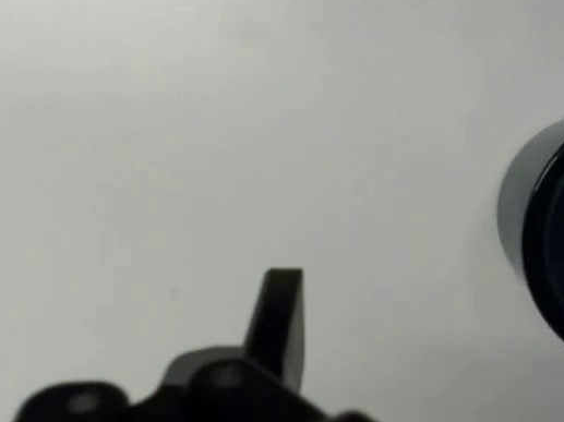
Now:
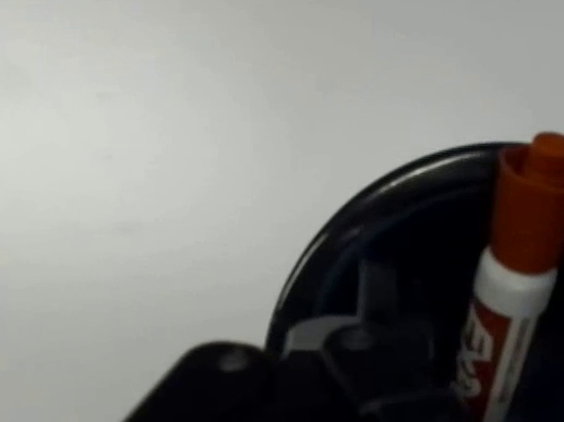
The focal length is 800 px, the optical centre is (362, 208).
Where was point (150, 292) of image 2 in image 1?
[360, 175]
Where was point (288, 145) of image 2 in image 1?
[446, 65]
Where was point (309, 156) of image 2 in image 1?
[461, 72]
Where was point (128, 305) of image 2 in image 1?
[347, 185]
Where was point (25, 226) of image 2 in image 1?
[271, 135]
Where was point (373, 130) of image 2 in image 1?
[506, 49]
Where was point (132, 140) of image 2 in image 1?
[336, 69]
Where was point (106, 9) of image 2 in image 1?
out of view
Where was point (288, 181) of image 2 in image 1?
[447, 92]
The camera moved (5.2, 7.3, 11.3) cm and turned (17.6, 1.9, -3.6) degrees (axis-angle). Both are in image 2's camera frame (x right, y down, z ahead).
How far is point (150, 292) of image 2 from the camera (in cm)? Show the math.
Match in image 1: (360, 175)
Lens distortion: small
Corrected for the turn = (360, 175) rotated by (-17.6, -1.9, 3.6) degrees = (327, 425)
Shift in x = 327 − 150 = 177 px
Pixels from centre = 327 − 362 = -35 px
Depth = (focal length × move right − pixels from centre × move ahead) / shift = (800 × 5.2 − (-35) × 11.3) / 177 = (4160 − (-395.5)) / 177 = 4555.5 / 177 = 25.7 cm
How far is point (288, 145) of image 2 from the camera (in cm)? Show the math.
Match in image 1: (446, 65)
Lens distortion: small
Corrected for the turn = (446, 65) rotated by (-17.6, -1.9, 3.6) degrees = (420, 317)
Shift in y = 317 − 145 = 172 px
Pixels from centre = 317 − 208 = 109 px
Depth = (focal length × move down − pixels from centre × move ahead) / shift = (800 × 7.3 − 109 × 11.3) / 172 = (5840 − 1231.7) / 172 = 4608.3 / 172 = 26.8 cm
